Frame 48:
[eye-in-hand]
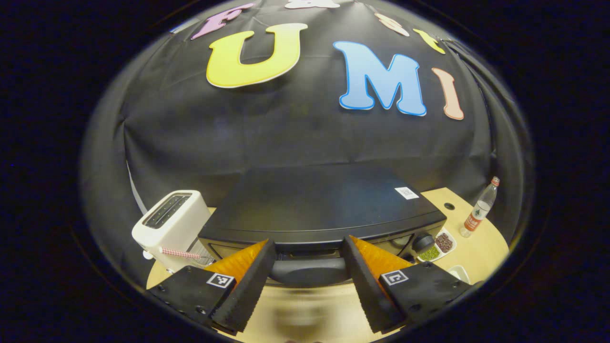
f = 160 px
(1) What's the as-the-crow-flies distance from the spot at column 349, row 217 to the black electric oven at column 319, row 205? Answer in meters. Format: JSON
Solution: {"result_m": 0.048}
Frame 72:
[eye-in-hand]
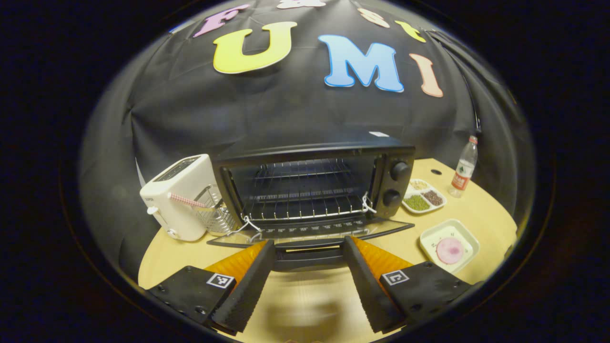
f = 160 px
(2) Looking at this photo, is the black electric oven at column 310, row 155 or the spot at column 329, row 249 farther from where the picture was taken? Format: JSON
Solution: {"result": "black electric oven at column 310, row 155"}
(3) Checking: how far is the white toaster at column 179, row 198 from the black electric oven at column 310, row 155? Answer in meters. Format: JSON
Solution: {"result_m": 0.269}
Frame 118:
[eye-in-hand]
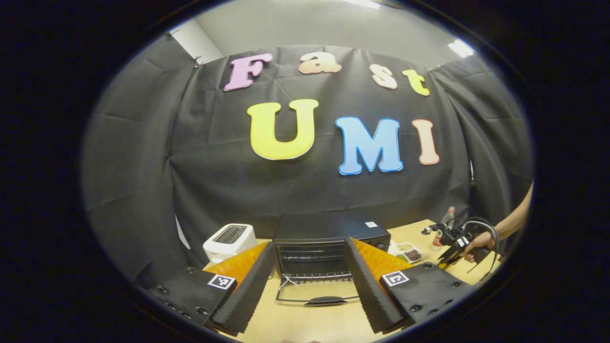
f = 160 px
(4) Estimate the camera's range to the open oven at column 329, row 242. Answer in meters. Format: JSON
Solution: {"result_m": 0.364}
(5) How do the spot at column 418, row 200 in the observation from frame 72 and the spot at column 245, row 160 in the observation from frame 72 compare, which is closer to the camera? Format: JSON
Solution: {"result": "spot at column 245, row 160 in the observation from frame 72"}
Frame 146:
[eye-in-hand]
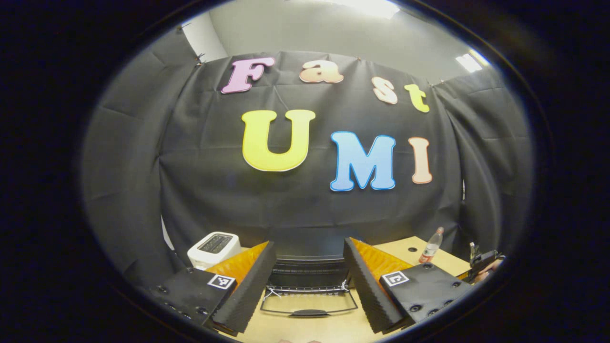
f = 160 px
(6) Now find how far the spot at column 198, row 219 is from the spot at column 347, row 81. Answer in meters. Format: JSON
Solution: {"result_m": 1.163}
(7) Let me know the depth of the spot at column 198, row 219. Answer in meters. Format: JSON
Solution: {"result_m": 0.614}
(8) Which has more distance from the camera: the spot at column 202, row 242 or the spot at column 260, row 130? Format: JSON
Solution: {"result": "spot at column 260, row 130"}
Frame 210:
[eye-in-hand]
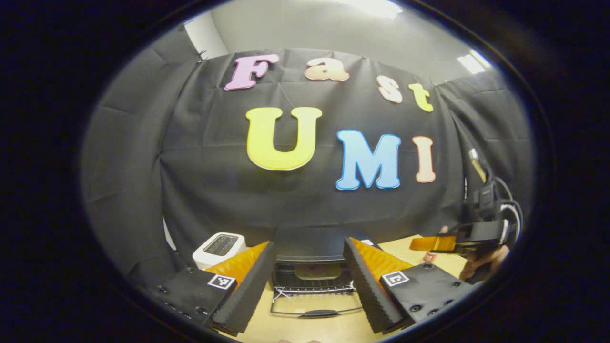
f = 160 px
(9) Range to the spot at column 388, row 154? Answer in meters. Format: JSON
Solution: {"result_m": 0.665}
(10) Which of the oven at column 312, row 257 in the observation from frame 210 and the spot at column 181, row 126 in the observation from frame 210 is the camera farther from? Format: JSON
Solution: {"result": "spot at column 181, row 126 in the observation from frame 210"}
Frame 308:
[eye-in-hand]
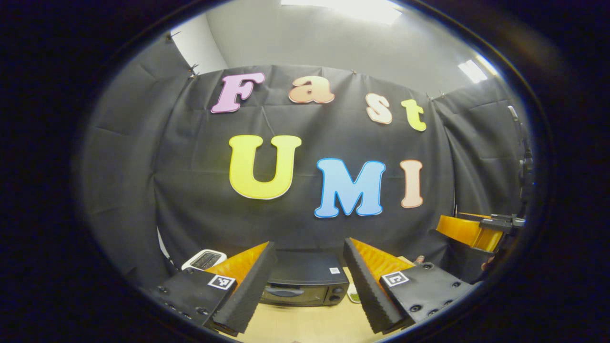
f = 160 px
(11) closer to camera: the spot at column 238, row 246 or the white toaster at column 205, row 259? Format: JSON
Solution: {"result": "white toaster at column 205, row 259"}
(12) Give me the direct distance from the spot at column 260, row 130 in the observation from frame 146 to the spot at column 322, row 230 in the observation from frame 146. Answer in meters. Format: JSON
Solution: {"result_m": 0.556}
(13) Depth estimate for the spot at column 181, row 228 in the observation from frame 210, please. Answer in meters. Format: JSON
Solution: {"result_m": 0.584}
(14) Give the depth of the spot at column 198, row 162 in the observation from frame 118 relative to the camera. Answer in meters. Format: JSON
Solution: {"result_m": 0.645}
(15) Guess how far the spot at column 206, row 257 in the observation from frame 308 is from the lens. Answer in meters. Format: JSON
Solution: {"result_m": 0.402}
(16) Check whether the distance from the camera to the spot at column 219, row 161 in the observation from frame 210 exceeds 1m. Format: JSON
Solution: {"result": false}
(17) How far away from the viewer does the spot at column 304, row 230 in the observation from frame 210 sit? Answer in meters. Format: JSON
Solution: {"result_m": 0.534}
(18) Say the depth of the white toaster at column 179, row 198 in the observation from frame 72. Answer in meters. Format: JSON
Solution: {"result_m": 0.220}
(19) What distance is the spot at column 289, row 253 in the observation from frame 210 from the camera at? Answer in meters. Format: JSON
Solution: {"result_m": 0.364}
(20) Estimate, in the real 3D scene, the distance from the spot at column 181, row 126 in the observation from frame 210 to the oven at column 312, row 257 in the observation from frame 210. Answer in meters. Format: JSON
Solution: {"result_m": 0.884}
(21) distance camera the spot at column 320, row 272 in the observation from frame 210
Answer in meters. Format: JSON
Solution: {"result_m": 0.415}
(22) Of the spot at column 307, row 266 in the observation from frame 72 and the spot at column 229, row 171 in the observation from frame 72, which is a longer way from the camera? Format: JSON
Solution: {"result": "spot at column 229, row 171 in the observation from frame 72"}
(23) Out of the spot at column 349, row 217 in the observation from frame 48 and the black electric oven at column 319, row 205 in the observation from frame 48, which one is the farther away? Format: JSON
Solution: {"result": "black electric oven at column 319, row 205 in the observation from frame 48"}
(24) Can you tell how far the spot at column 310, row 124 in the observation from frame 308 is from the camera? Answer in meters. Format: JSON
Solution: {"result_m": 0.714}
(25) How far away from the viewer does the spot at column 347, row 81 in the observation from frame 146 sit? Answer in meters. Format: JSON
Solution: {"result_m": 0.676}
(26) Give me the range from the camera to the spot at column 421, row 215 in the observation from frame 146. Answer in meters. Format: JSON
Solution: {"result_m": 0.716}
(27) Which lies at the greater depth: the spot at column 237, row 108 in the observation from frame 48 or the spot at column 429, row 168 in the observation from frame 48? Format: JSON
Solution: {"result": "spot at column 429, row 168 in the observation from frame 48"}
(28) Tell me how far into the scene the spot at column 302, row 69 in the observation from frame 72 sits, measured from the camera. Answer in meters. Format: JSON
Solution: {"result_m": 0.391}
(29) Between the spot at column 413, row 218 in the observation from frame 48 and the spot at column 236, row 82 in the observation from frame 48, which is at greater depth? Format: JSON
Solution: {"result": "spot at column 236, row 82 in the observation from frame 48"}
